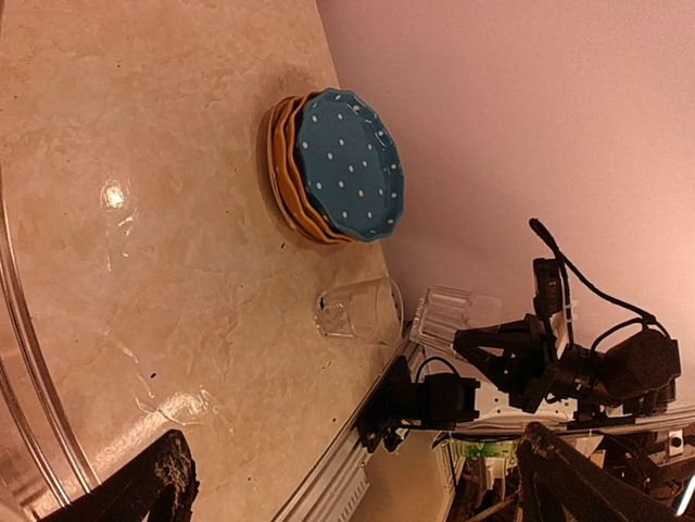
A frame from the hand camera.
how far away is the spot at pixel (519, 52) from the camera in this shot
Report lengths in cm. It's roughly 53.3 centimetres from the lens.
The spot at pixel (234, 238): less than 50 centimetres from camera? Yes.
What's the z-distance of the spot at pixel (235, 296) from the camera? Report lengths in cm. 36.4 centimetres from the camera.
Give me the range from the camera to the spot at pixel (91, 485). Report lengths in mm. That's 201 millimetres.
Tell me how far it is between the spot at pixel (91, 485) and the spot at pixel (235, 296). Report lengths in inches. approx 8.7 inches
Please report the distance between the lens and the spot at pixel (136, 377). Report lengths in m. The depth is 0.256 metres.
